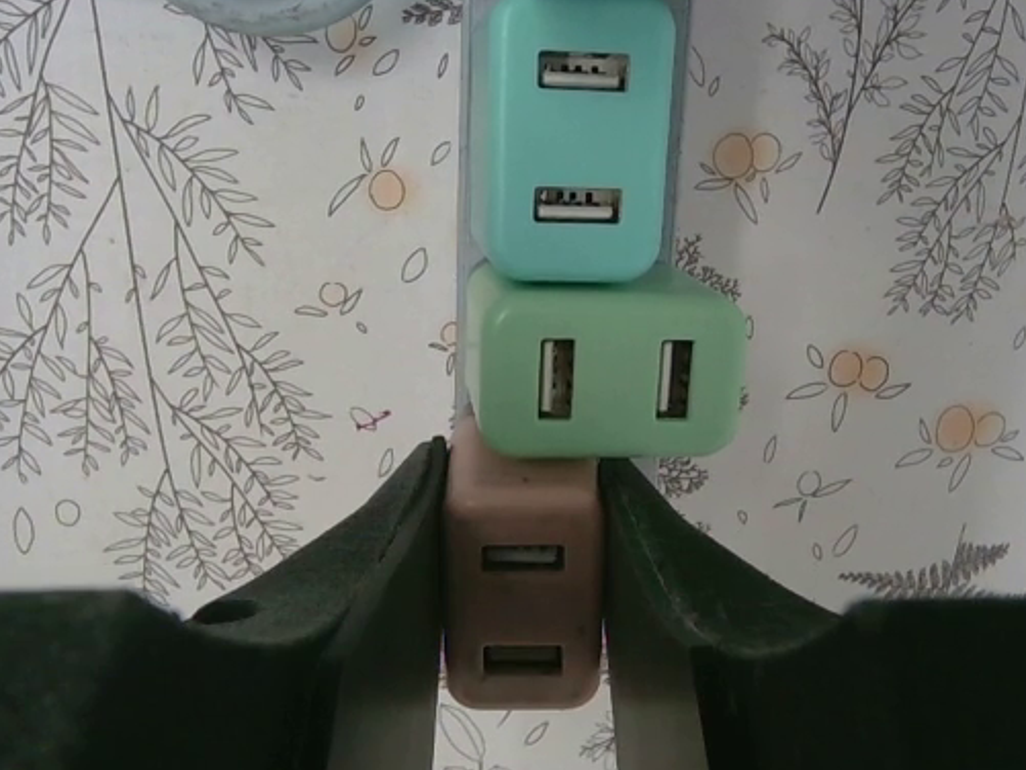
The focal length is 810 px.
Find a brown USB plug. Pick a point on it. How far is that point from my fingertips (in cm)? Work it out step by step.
Where the fingertips would meet: at (527, 467), depth ~ 14.9 cm
Brown USB plug: at (521, 592), depth ~ 12.1 cm
Forward = object depth - fingertip depth = 12.1 - 14.9 = -2.8 cm
Right of the fingertips ~ -0.1 cm
Down from the fingertips ~ 1.5 cm
Straight-line distance = sqrt(forward**2 + right**2 + down**2) = sqrt((-2.8)**2 + (-0.1)**2 + 1.5**2) = 3.2 cm
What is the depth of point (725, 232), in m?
0.191
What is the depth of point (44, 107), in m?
0.167
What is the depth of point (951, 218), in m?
0.198
